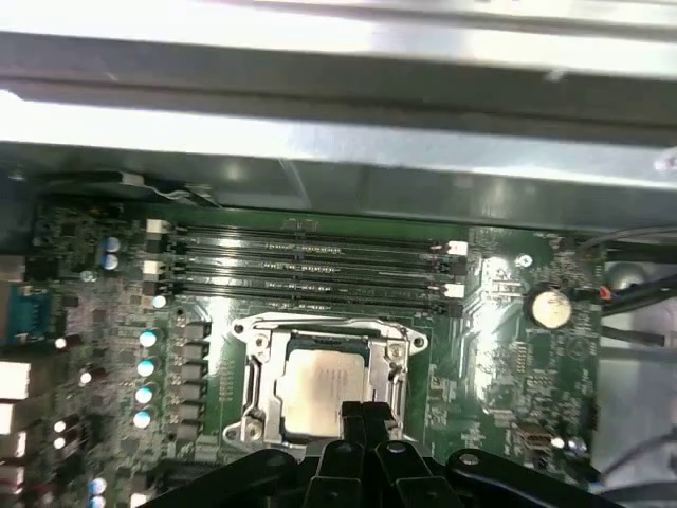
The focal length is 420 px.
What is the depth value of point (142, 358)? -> roughly 22.3 centimeters
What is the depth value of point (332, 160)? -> roughly 7.2 centimeters
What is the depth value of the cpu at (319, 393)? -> roughly 21.5 centimeters
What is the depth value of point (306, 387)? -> roughly 21.5 centimeters
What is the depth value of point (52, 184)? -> roughly 17.1 centimeters
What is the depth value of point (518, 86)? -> roughly 7.0 centimeters
